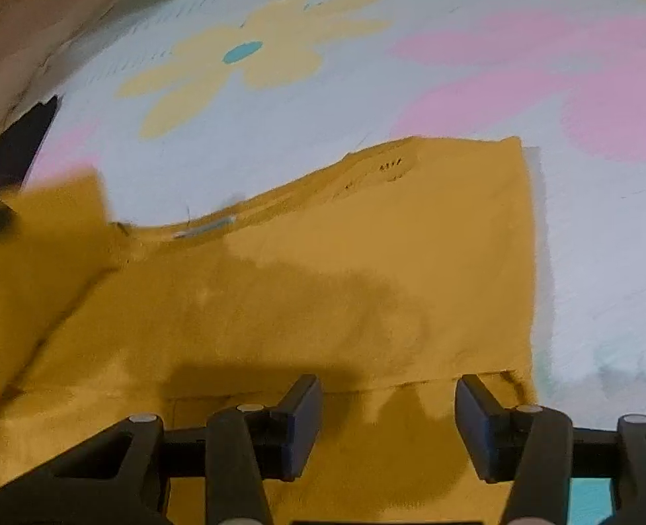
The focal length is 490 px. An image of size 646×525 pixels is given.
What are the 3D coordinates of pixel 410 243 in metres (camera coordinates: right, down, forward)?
(0.048, -0.010, 0.267)

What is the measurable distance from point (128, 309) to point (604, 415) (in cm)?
28.6

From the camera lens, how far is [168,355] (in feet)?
0.924

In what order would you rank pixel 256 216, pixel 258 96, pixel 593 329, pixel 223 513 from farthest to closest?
pixel 258 96
pixel 256 216
pixel 593 329
pixel 223 513

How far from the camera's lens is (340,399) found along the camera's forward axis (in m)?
0.228

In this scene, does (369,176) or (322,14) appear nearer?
(369,176)

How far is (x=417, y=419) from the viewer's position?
0.689 feet

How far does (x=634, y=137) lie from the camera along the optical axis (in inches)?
10.50

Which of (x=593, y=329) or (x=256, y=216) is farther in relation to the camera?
(x=256, y=216)

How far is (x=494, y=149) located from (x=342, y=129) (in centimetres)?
12.7

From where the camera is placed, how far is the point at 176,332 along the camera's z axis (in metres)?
0.289

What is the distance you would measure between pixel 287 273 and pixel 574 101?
0.760 ft

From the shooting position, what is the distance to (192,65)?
548 millimetres

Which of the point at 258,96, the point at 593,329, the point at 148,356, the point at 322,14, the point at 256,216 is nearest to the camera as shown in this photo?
the point at 593,329

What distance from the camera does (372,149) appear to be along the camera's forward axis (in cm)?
32.6

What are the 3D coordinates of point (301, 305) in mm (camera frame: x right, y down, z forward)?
(-12, 23, 269)

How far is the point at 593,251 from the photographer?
0.231 metres

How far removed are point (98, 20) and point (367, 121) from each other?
836mm

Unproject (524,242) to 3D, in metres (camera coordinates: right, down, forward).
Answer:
(0.105, -0.011, 0.243)

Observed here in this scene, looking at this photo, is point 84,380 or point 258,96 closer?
point 84,380

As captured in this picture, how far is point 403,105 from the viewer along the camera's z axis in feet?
1.190

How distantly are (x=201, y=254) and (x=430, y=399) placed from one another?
18.2 centimetres

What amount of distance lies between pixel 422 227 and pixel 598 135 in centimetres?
13.8
